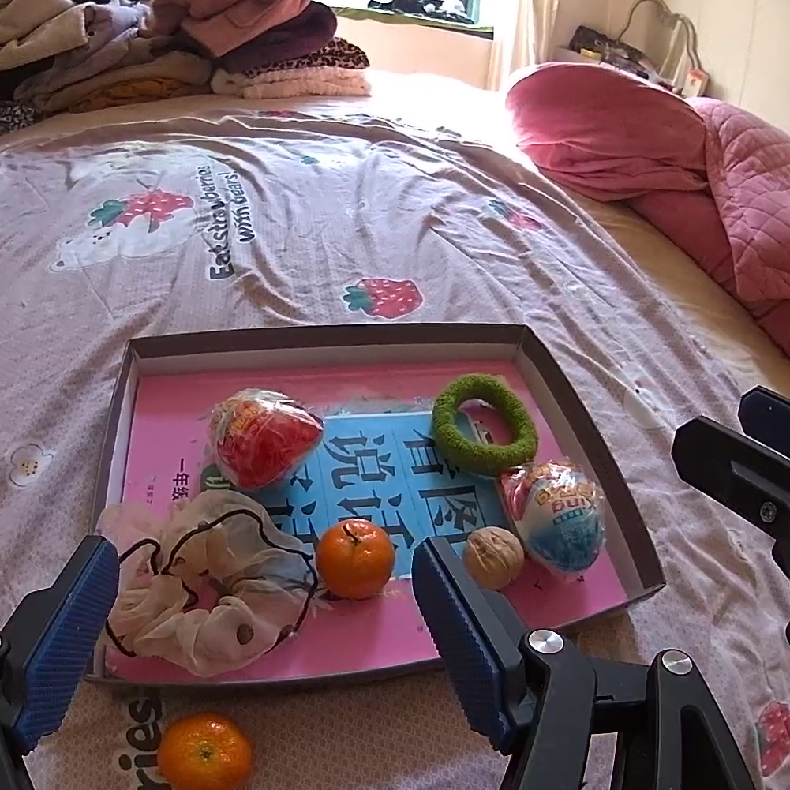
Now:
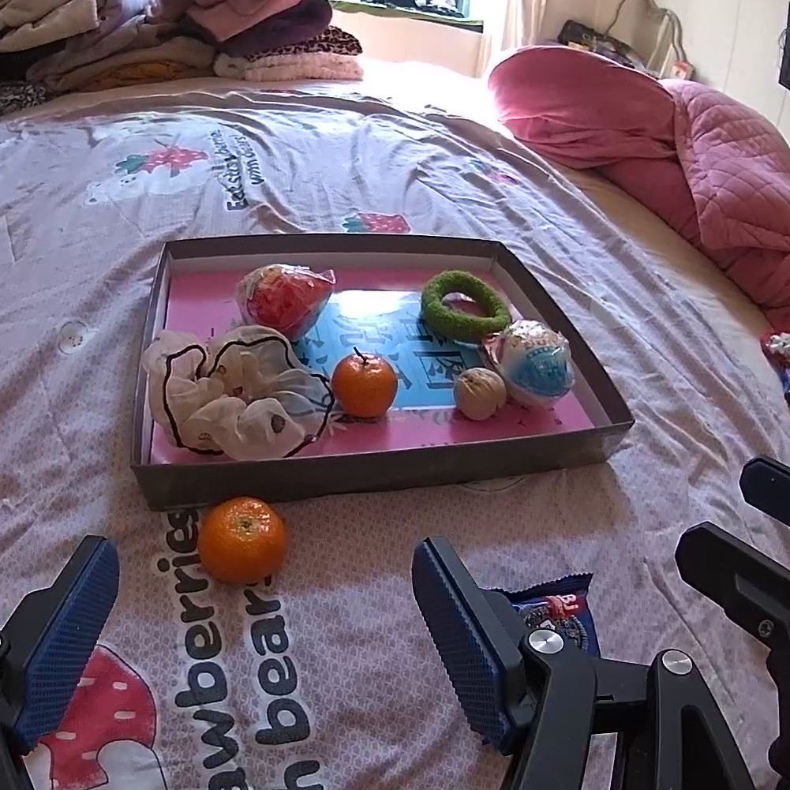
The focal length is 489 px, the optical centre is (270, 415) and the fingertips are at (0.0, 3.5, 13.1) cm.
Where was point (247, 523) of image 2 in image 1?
[207, 753]
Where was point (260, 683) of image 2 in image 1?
out of view
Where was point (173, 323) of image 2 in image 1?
[137, 453]
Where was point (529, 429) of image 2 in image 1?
[545, 593]
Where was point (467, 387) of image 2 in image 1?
[478, 558]
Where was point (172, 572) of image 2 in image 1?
[134, 772]
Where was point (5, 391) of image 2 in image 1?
out of view
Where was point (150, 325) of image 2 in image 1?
[110, 453]
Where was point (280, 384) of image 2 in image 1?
[252, 569]
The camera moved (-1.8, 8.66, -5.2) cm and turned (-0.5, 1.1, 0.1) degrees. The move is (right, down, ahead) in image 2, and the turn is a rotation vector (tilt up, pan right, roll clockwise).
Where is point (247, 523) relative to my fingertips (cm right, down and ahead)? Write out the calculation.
In image 1: (207, 753)
Lens distortion: too large to triangulate
Depth ≈ 21.4 cm
Right of the camera = (x - centre x) * depth / focal length = (247 - 270) * 21.4 / 489 = -1.0 cm
Down from the camera = (y - centre y) * depth / focal length = (523 - 415) * 21.4 / 489 = 4.7 cm
From the fingertips = (right, down, depth) - fingertips = (-1.0, 4.7, 21.4) - (0.0, 3.5, 13.1) = (-1.0, 1.2, 8.3) cm
Between the fingers? no
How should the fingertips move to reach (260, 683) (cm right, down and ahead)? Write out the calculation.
In image 1: out of view, so can't triangulate
Depth ≈ 18.8 cm
Right of the camera ≈ -0.4 cm
Down from the camera ≈ 11.5 cm
From the fingertips = (right, down, depth) - fingertips = (-0.4, 11.5, 18.8) - (0.0, 3.5, 13.1) = (-0.4, 8.0, 5.7) cm
Between the fingers? no
